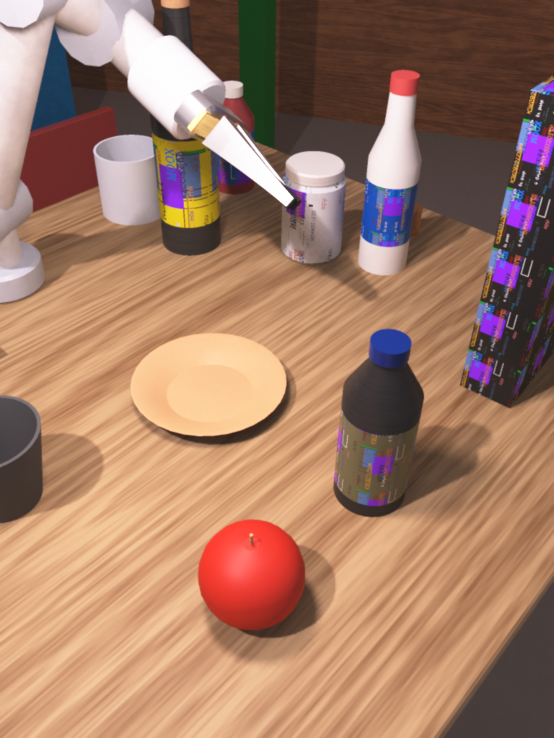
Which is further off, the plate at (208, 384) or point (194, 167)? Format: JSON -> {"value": "point (194, 167)"}
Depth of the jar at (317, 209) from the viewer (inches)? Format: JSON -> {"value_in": 33.5}
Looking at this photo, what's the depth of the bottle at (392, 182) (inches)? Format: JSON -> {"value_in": 31.9}
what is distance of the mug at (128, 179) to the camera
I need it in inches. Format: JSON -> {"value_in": 36.7}
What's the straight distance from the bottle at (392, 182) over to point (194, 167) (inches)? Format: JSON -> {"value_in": 9.0}
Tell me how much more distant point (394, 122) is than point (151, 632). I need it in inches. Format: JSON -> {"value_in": 10.1}
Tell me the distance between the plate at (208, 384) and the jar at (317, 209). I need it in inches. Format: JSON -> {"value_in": 10.4}
